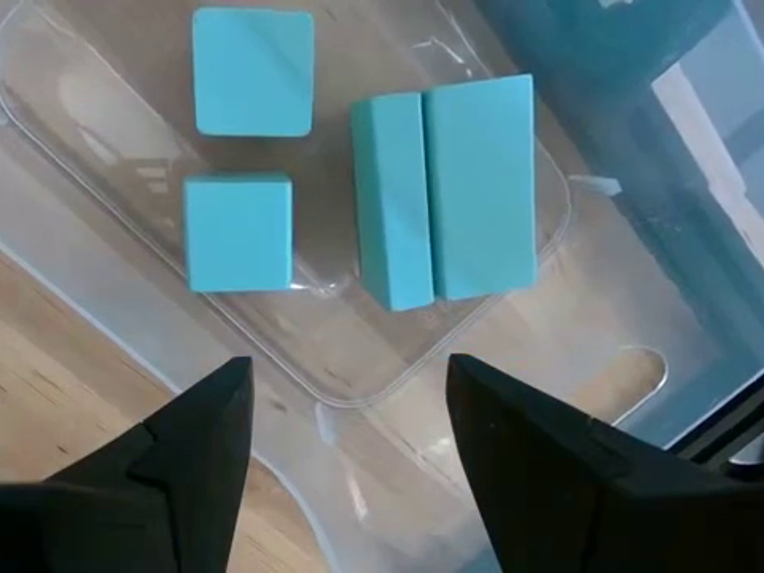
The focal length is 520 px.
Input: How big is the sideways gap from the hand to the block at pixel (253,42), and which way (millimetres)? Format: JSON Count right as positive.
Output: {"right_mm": -24}
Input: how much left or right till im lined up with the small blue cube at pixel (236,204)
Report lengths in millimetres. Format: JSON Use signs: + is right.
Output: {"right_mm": -30}
